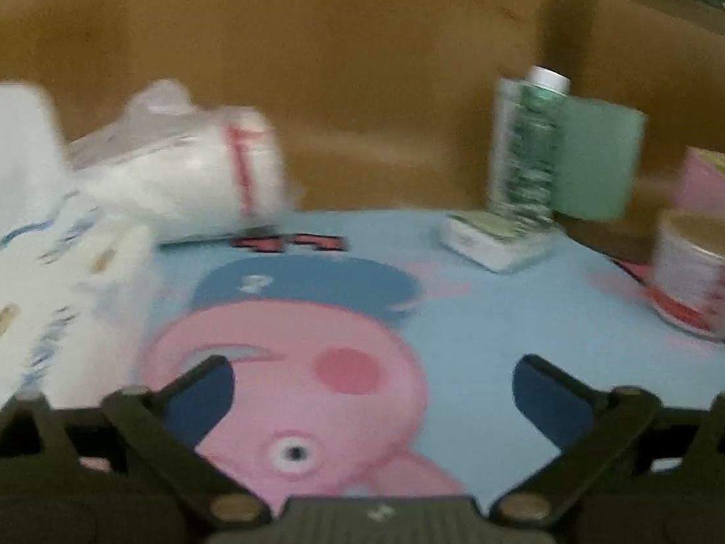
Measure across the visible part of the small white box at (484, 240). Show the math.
Physical size ~ 7.9 cm
Edges: (440, 231), (548, 254)
Apparent size = sqrt((548 - 440)**2 + (254 - 231)**2) = 110 px
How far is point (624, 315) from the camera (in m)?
0.257
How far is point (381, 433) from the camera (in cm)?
17.6
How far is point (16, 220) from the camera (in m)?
0.164
